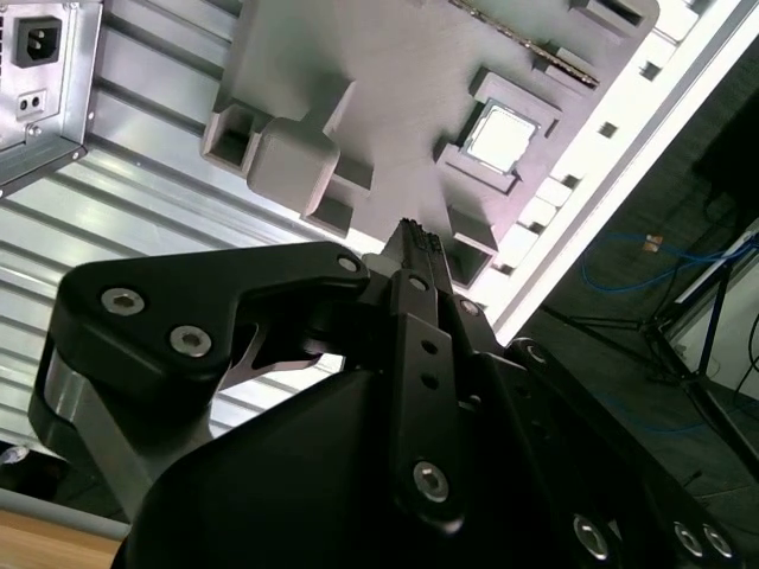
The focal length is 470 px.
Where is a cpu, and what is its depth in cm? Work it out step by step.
Pixel: (498, 133)
Opposite edges: (475, 124), (523, 152)
Size in pixels = sqrt((523 - 475)^2 + (152 - 124)^2) = 56 px
Actual size ≈ 3.6 cm
Depth = focal length * actual size / size in pixels = 470 * 3.6 / 56 = 30.2 cm
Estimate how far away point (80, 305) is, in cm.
7.1
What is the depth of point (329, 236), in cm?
35.7
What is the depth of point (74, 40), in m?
0.277
